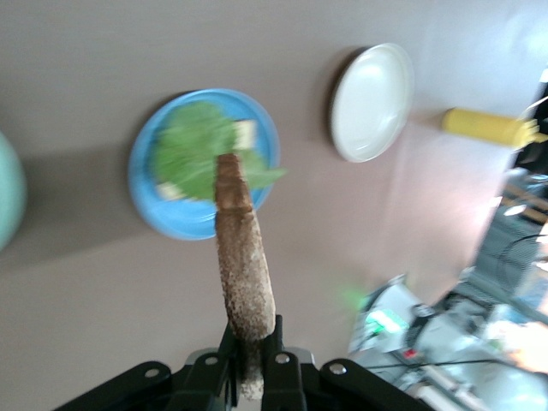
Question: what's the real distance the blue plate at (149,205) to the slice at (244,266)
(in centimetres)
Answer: Approx. 31.8 centimetres

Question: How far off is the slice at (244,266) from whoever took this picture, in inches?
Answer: Approx. 4.9 inches

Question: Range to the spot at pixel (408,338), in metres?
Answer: Approx. 0.896 metres

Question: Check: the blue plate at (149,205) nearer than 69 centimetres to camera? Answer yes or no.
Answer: Yes

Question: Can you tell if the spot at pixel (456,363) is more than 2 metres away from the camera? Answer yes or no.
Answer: No

